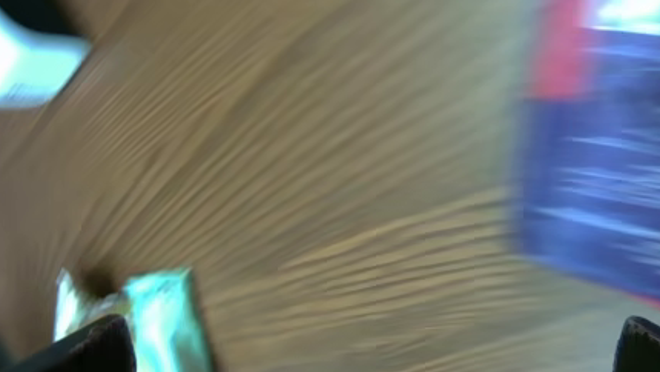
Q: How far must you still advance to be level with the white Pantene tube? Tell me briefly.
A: Around 0.274 m to go.
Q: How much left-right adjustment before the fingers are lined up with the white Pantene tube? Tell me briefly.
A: Close to 0.264 m to the left.
